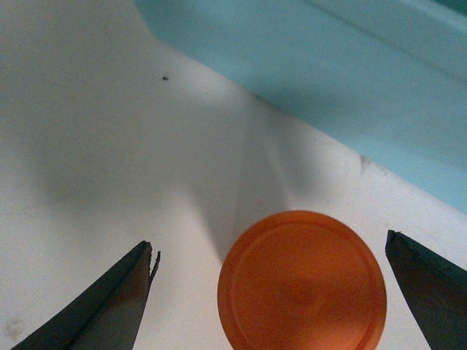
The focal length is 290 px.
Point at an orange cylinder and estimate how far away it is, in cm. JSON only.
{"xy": [302, 281], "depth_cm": 8.3}
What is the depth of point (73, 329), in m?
0.06
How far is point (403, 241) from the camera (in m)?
0.09
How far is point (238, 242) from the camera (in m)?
0.09
